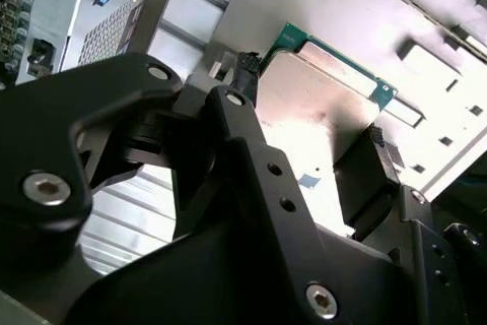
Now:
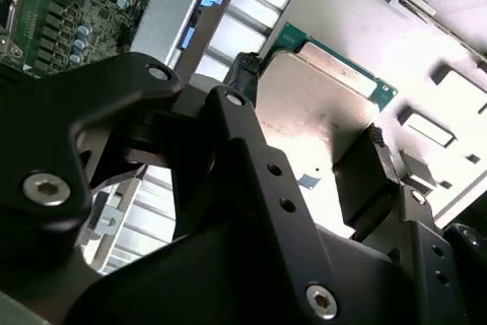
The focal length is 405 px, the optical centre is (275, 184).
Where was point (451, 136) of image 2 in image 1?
[420, 116]
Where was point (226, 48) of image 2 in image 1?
[183, 22]
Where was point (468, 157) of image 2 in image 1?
[441, 140]
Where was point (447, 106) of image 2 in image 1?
[415, 83]
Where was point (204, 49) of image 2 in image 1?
[158, 22]
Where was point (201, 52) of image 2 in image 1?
[155, 25]
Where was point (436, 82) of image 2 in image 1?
[401, 58]
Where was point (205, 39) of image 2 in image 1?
[158, 11]
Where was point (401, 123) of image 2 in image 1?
hidden
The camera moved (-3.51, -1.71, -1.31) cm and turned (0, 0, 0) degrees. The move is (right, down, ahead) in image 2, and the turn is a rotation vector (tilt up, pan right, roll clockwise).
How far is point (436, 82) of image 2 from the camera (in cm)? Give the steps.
Same point in image 1: (401, 58)
Lens distortion: small
Without the rotation = (401, 58) rotated by (0, 0, 0) degrees = (401, 58)
Parallax in x = 401 − 436 = -35 px
Pixels from centre = 401 − 275 = 126 px
Depth = (focal length × move right − pixels from centre × move ahead) ÷ parallax = (405 × (-3.51) − 126 × (-1.31)) ÷ (-35) = (-1421.55 − (-165.06)) ÷ (-35) = -1256.49 ÷ (-35) = 35.9 cm
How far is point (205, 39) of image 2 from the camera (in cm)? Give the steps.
Same point in image 1: (158, 11)
Lens distortion: small
Without the rotation = (158, 11) rotated by (0, 0, 0) degrees = (158, 11)
Parallax in x = 158 − 205 = -47 px
Pixels from centre = 158 − 275 = -117 px
Depth = (focal length × move right − pixels from centre × move ahead) ÷ parallax = (405 × (-3.51) − (-117) × (-1.31)) ÷ (-47) = (-1421.55 − 153.27) ÷ (-47) = -1574.82 ÷ (-47) = 33.5 cm
